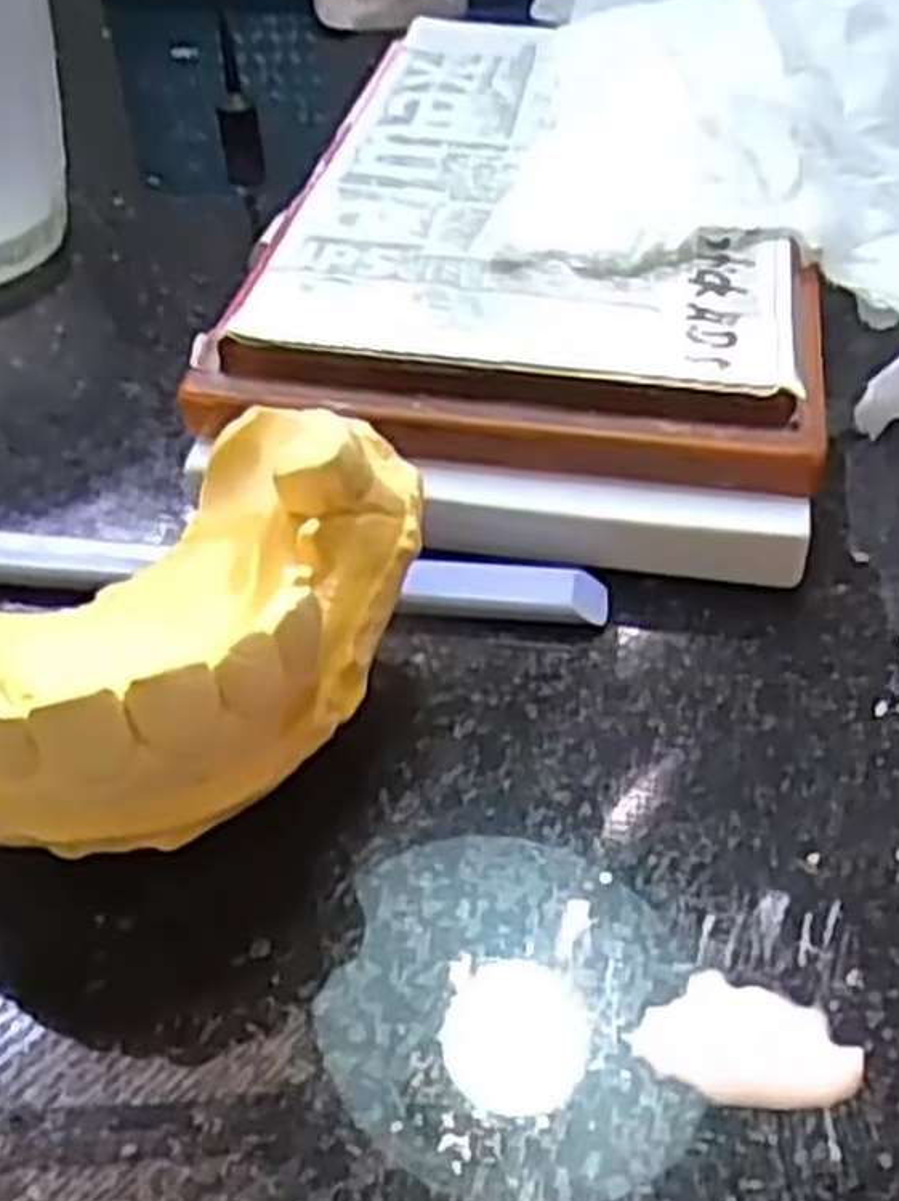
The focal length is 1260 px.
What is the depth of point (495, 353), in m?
0.221
